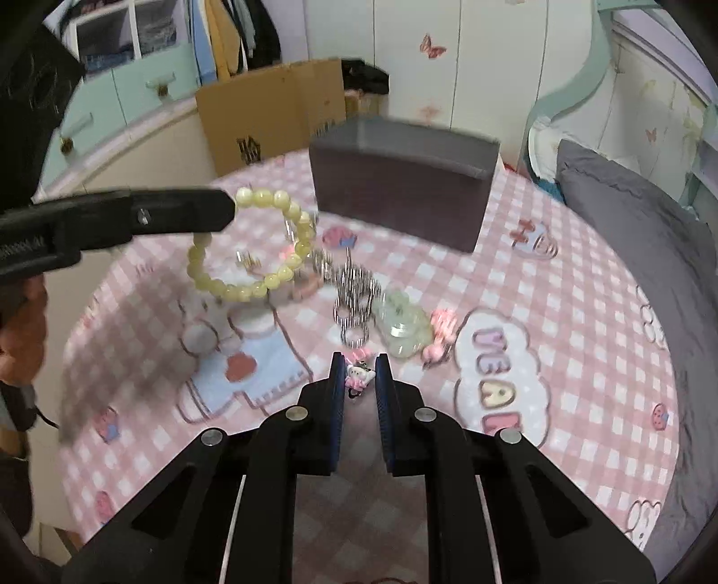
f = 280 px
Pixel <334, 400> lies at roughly 3.4 inches from the camera.
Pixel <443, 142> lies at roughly 7.4 inches from the camera.
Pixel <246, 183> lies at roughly 11.5 inches from the camera.
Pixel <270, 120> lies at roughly 27.1 inches from the camera.
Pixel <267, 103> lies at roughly 25.2 inches from the camera.
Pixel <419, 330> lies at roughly 6.0 inches from the camera.
